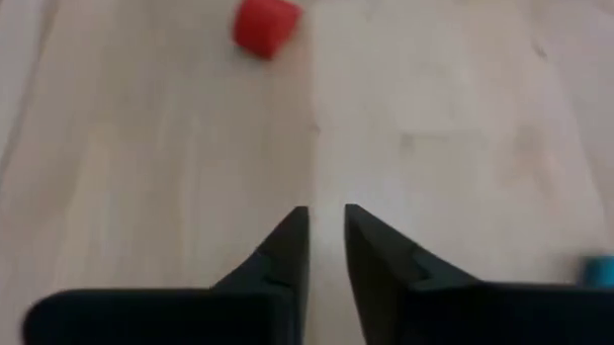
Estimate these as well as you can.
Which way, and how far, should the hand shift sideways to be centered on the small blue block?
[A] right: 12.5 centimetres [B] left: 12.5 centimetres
A
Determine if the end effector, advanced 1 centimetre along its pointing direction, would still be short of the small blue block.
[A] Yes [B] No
A
